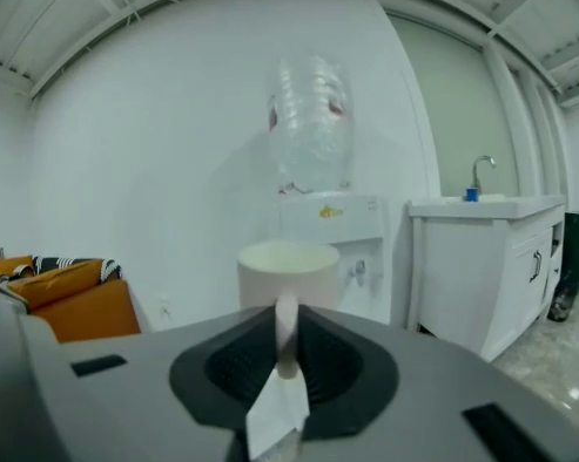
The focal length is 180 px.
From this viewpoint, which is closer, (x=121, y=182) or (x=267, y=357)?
(x=267, y=357)

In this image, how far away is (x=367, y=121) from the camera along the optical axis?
751 mm

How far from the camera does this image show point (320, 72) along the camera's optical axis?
39.2cm

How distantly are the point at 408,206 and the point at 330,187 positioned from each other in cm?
57.8

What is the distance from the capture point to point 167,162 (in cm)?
75.1

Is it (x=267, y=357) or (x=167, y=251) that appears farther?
(x=167, y=251)

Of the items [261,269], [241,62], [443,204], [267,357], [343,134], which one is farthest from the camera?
[241,62]

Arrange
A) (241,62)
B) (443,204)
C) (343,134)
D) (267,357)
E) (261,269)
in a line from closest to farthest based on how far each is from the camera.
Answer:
(267,357) → (261,269) → (343,134) → (443,204) → (241,62)

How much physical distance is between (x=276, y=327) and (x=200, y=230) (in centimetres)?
80.8

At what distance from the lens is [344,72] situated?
0.413m

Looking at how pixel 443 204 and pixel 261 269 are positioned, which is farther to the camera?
pixel 443 204

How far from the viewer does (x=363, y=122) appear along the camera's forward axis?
2.465 ft

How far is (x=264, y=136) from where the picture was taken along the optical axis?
74.9 cm

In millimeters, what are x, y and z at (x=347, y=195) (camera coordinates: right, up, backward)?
(130, 80, -385)

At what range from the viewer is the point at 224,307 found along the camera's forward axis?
832mm

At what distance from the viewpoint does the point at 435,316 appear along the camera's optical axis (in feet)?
2.175

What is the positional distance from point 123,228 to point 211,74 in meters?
0.986

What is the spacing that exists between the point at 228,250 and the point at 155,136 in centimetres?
73.4

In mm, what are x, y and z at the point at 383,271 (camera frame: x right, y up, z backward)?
(238, -105, -420)

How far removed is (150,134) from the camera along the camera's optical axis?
73.0cm

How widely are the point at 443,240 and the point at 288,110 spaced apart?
30.32 inches

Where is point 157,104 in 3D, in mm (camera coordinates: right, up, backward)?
(-736, 699, -712)

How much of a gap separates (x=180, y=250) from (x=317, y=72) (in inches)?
36.51
